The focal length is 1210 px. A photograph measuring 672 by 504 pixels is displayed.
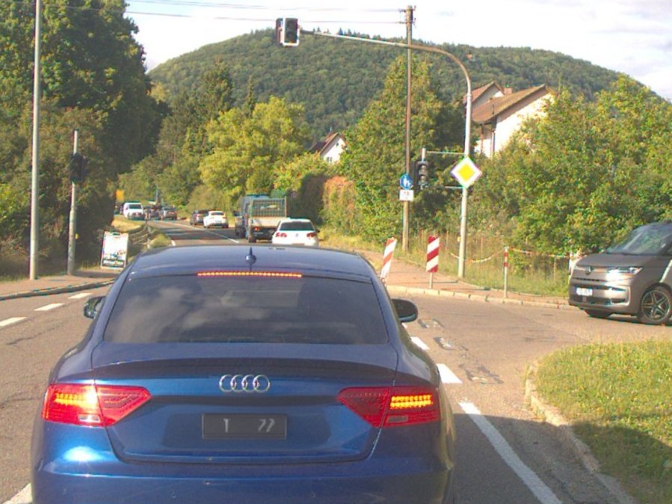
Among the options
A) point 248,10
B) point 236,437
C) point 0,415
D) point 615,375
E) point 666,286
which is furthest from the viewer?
point 248,10

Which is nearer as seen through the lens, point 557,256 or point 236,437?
point 236,437

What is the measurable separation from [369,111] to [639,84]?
29.2m

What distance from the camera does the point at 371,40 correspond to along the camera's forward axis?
101 ft

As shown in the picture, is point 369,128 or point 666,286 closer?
point 666,286

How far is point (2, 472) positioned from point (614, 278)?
52.6 ft

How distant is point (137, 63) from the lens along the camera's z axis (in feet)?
239

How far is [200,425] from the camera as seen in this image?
4.61 metres

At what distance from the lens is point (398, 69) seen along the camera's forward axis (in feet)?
179

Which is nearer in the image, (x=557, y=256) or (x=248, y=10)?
(x=557, y=256)

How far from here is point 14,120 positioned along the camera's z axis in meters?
54.9

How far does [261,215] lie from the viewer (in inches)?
2616

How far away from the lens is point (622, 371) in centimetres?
1181

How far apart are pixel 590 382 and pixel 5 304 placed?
1489 centimetres

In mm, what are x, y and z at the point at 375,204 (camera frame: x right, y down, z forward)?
(1920, -2204, 58315)

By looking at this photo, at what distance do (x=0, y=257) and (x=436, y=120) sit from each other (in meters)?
25.9

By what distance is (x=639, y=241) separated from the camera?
23234 millimetres

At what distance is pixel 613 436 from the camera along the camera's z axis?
837 cm

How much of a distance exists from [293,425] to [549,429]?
15.7ft

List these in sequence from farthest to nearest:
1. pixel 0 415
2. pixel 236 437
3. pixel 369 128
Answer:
pixel 369 128 > pixel 0 415 > pixel 236 437

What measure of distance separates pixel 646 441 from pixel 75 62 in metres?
64.1

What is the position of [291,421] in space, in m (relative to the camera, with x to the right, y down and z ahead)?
(-0.17, 0.61, 4.60)

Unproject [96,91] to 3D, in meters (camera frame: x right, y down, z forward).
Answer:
(-13.64, -8.72, 68.75)
